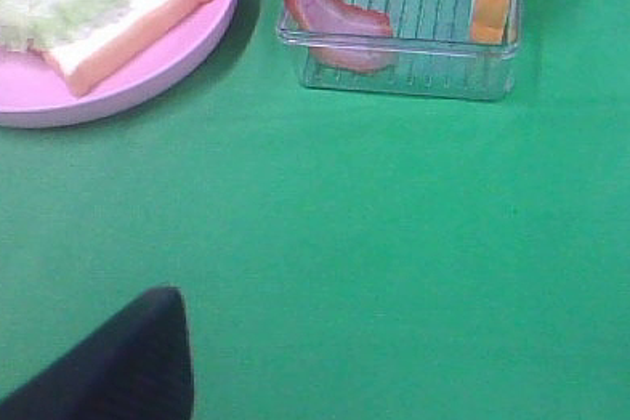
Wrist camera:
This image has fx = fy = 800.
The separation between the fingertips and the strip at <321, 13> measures 13.9 inches.
